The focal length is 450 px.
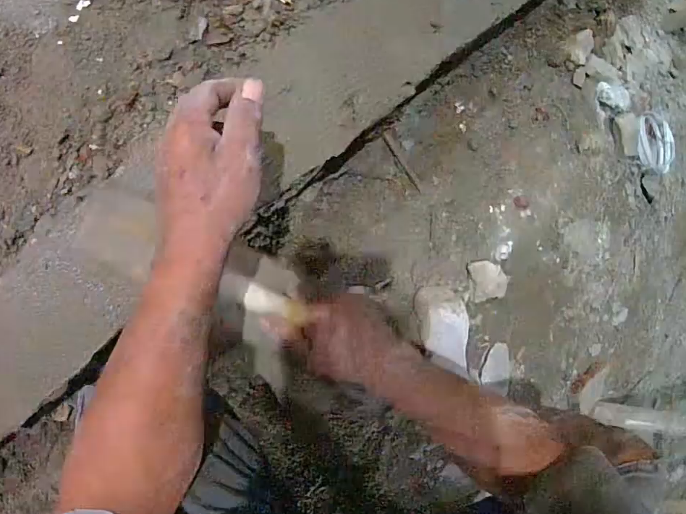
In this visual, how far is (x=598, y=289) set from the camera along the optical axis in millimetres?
846

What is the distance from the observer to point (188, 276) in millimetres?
252

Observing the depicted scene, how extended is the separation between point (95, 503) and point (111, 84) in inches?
19.46

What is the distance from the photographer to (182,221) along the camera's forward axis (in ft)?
0.83

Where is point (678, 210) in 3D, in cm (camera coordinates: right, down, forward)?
(92.6, -11.0, 95.4)

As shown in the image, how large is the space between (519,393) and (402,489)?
565 mm

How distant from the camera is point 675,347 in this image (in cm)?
103.8

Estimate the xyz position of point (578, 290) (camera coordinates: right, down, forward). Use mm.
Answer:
(487, 71, 823)

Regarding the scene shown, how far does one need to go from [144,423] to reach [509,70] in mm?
748

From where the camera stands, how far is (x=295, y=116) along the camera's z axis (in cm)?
47.7

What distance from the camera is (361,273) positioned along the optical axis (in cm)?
66.6

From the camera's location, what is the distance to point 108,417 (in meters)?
0.24

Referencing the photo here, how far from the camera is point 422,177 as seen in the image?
663 millimetres

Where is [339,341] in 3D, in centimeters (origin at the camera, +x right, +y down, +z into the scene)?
(-0.2, 7.5, 38.9)

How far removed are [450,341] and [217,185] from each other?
53.0 cm

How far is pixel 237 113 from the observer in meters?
0.27
